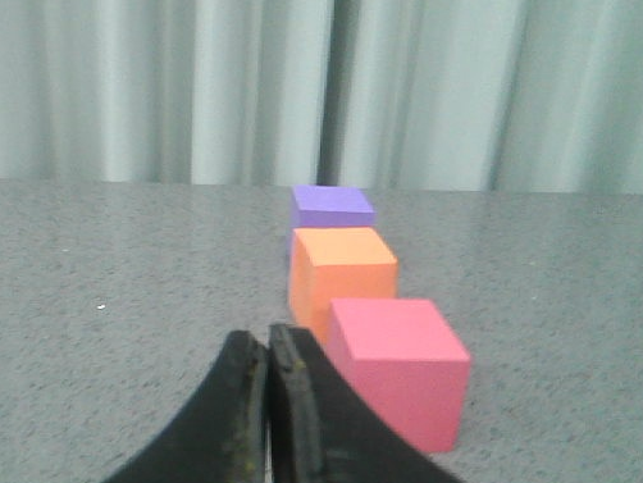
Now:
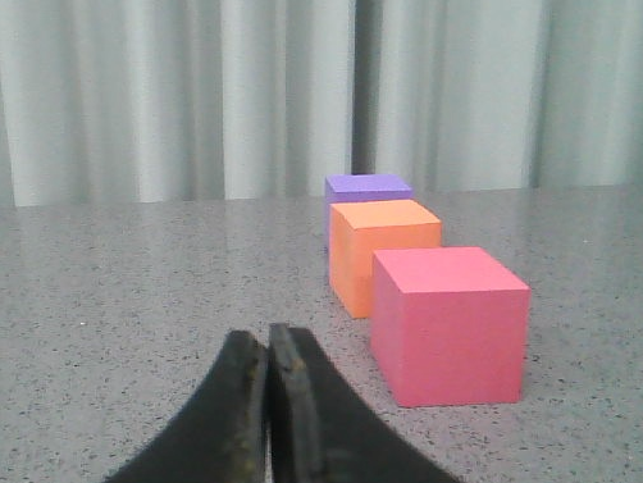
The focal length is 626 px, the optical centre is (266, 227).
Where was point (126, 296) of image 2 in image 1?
[89, 304]
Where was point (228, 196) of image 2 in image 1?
[195, 180]
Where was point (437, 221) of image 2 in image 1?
[394, 258]
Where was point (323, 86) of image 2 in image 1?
[297, 79]
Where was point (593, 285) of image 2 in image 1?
[533, 317]
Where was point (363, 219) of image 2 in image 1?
[323, 254]
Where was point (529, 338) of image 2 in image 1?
[468, 378]
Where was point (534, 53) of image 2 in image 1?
[506, 61]
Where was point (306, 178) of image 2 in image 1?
[274, 168]
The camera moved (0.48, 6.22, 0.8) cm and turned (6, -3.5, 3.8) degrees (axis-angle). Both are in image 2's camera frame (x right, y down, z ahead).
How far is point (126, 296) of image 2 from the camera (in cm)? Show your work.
Same point in image 1: (89, 304)
Lens distortion: small
Corrected for the turn = (89, 304) rotated by (-6, 3.5, -3.8) degrees = (134, 380)
Shift in y = 380 - 296 = 84 px
Pixels from centre = 380 - 227 = 153 px
Depth = (focal length * move down - pixels from centre * move ahead) / shift = (626 * 6.22 - 153 * 0.8) / 84 = (3893.72 - 122.4) / 84 = 3771.32 / 84 = 44.9 cm
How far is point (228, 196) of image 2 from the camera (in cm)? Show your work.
Same point in image 1: (195, 180)
Lens distortion: small
Corrected for the turn = (195, 180) rotated by (-6, 3.5, -3.8) degrees = (233, 249)
Shift in y = 249 - 196 = 53 px
Pixels from centre = 249 - 227 = 22 px
Depth = (focal length * move down - pixels from centre * move ahead) / shift = (626 * 6.22 - 22 * 0.8) / 53 = (3893.72 - 17.6) / 53 = 3876.12 / 53 = 73.1 cm
